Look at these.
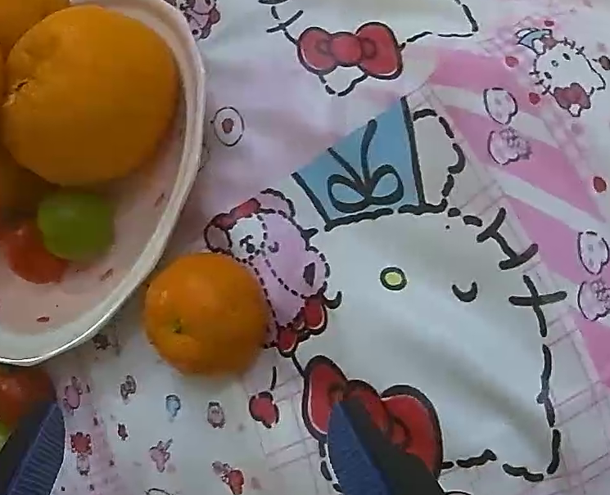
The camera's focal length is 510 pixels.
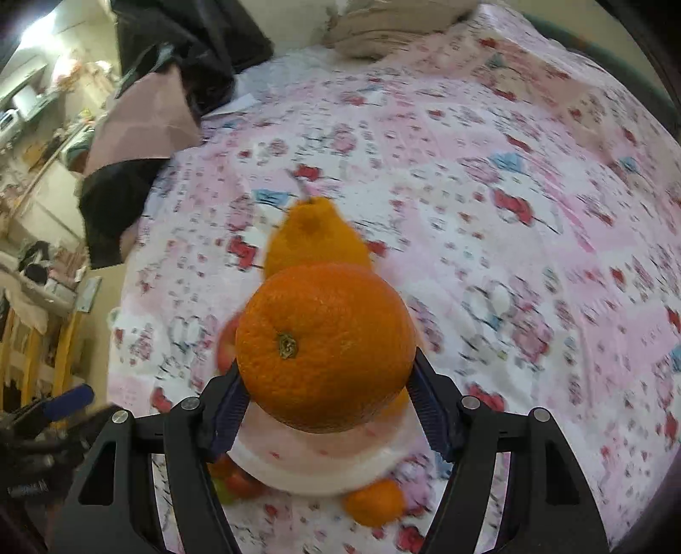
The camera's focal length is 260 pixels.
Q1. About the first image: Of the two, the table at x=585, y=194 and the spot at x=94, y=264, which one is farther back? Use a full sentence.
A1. Depth comparison of the table at x=585, y=194 and the spot at x=94, y=264: the farther is the spot at x=94, y=264.

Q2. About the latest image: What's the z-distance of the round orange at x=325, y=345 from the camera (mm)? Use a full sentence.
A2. The camera sees the round orange at x=325, y=345 at a depth of 77 mm.

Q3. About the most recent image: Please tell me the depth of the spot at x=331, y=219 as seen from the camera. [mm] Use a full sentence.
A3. Measured from the camera, the spot at x=331, y=219 is 174 mm away.

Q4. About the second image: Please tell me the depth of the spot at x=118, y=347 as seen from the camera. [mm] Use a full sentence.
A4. In camera coordinates, the spot at x=118, y=347 has a depth of 283 mm.

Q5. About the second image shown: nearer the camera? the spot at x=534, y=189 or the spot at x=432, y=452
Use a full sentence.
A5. Of the spot at x=534, y=189 and the spot at x=432, y=452, the camera is closer to the spot at x=432, y=452.

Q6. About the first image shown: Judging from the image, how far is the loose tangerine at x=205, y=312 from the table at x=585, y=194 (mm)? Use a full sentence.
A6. The loose tangerine at x=205, y=312 and the table at x=585, y=194 sit about 131 mm from each other.

